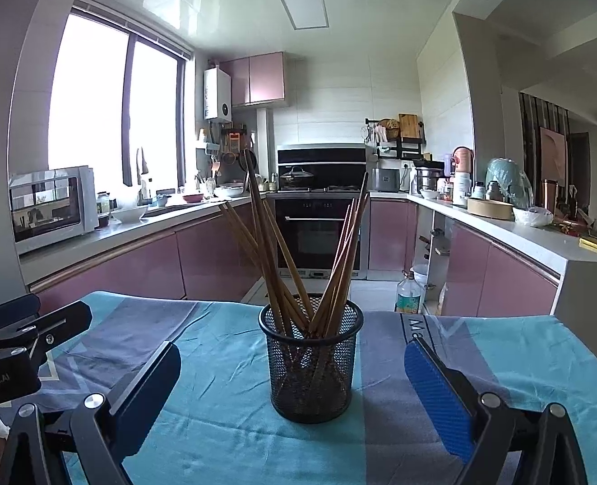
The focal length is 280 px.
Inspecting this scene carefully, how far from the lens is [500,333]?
317 mm

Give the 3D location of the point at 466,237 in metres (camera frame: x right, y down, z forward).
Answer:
(0.725, -0.036, 1.039)

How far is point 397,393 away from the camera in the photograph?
9.58 inches

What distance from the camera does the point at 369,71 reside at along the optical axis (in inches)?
97.97

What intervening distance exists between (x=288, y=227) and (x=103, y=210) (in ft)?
5.143

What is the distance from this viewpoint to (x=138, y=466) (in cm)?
14.6

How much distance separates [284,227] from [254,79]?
1.573 metres

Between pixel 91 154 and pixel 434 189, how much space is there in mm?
2325

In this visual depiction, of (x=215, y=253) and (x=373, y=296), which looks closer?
(x=215, y=253)

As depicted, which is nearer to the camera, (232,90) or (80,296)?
(80,296)

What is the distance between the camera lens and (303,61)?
256.8cm

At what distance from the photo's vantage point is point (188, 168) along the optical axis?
89.84 inches

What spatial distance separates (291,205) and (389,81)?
174.6 cm

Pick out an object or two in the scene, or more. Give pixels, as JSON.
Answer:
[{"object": "black mesh cup", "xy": [310, 363]}]

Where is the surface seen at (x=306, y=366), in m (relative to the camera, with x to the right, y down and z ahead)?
(0.007, 0.096, 0.201)

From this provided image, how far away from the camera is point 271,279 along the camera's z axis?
251mm

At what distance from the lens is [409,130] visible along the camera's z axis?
2.531 meters

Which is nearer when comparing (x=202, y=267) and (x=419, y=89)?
(x=202, y=267)
